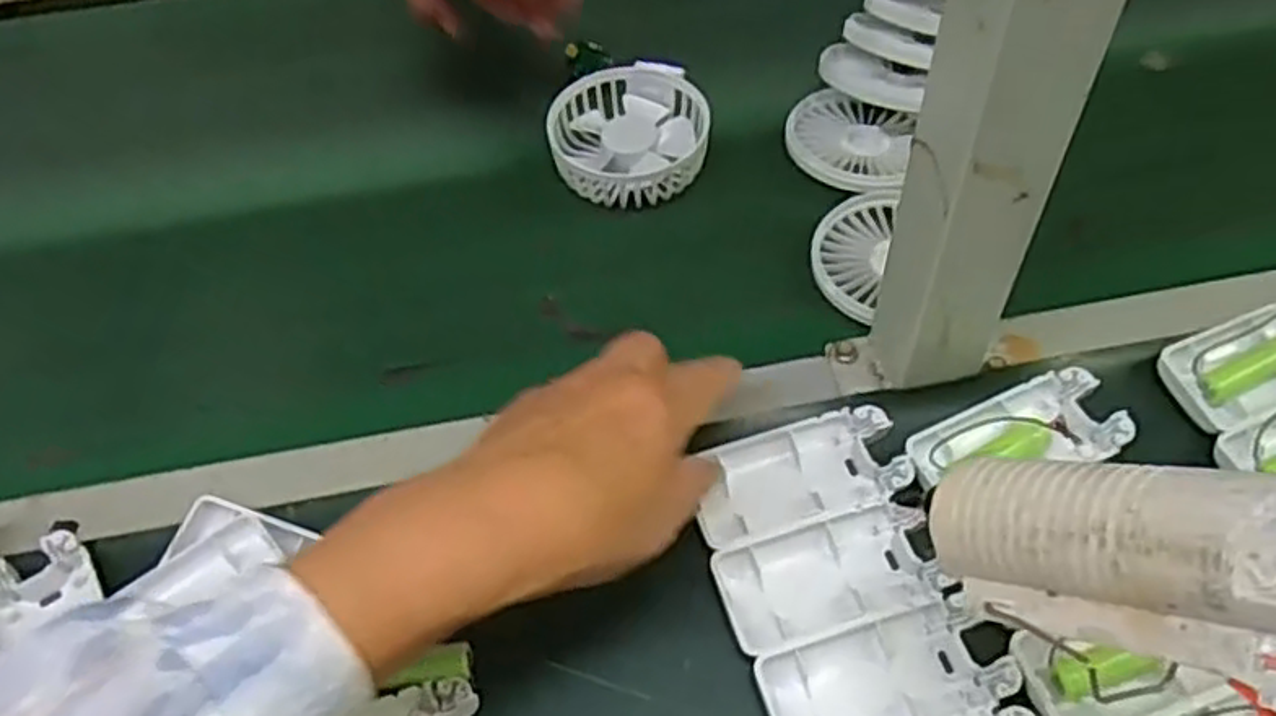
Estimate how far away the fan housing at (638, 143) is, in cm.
55.8
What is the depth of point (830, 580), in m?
0.39
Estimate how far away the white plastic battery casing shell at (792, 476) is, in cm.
41.3
